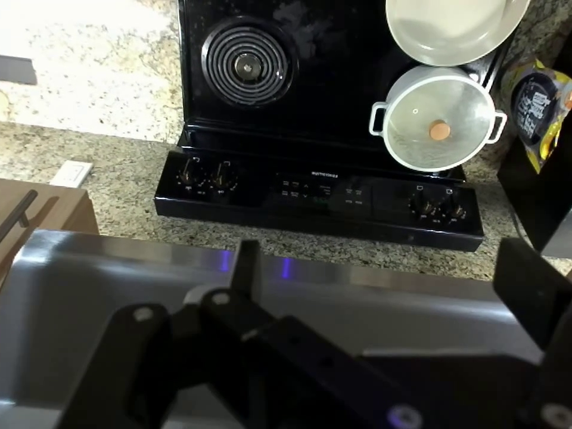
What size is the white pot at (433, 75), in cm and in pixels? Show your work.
True size ≈ 24.8 cm
Edges: (398, 78), (471, 157)
Size in the image = √((471 - 398)² + (157 - 78)²) = 108 px
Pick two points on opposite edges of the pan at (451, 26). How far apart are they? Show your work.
True size ≈ 24.3 cm
Edges: (391, 33), (510, 33)
Size in the image = 510 - 391 = 119 px
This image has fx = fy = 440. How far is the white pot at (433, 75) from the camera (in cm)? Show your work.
Distance = focal length · true size / size in the image = 440 · 24.8 / 108 = 101.0 cm
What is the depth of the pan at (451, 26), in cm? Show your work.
Distance = focal length · true size / size in the image = 440 · 24.3 / 119 = 89.8 cm
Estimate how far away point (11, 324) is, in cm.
38.0
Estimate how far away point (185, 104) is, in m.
1.097
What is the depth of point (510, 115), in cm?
104.5
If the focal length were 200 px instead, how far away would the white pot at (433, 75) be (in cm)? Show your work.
Distance = focal length · true size / size in the image = 200 · 24.8 / 108 = 45.9 cm
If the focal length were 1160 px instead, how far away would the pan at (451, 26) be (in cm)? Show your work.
Distance = focal length · true size / size in the image = 1160 · 24.3 / 119 = 236.9 cm
